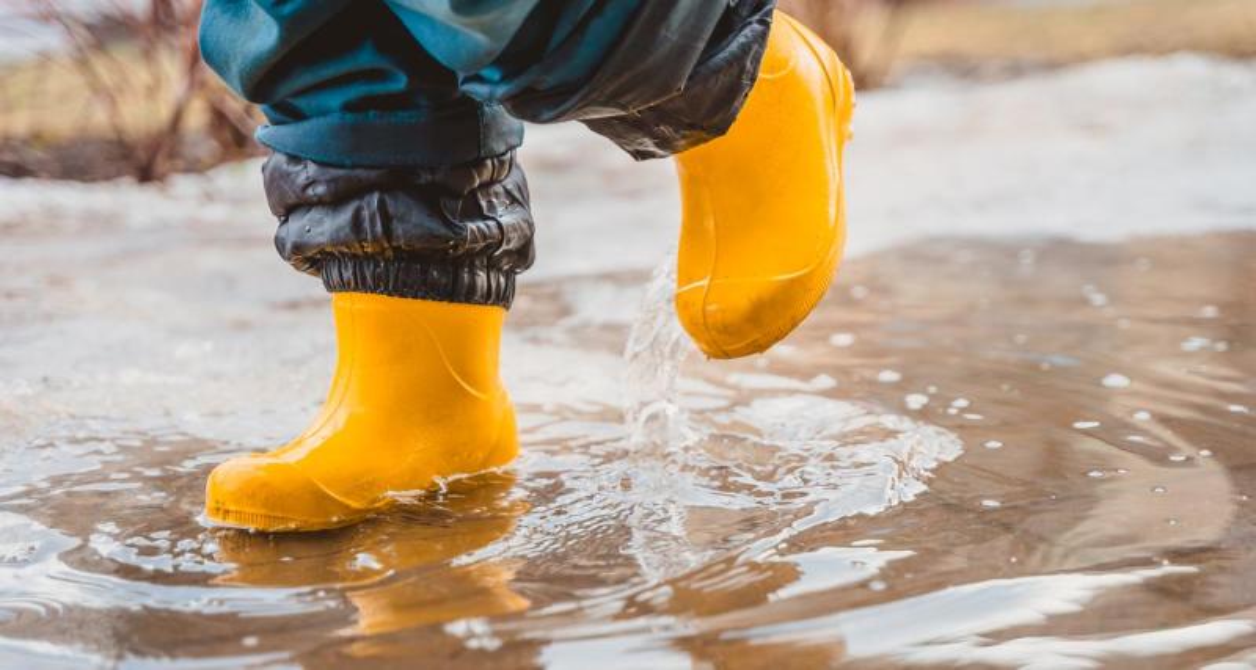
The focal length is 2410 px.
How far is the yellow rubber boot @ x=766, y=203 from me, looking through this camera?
123.8cm
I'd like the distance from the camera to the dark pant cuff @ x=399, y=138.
118.1cm
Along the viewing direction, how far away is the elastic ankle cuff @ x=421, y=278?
120.8cm
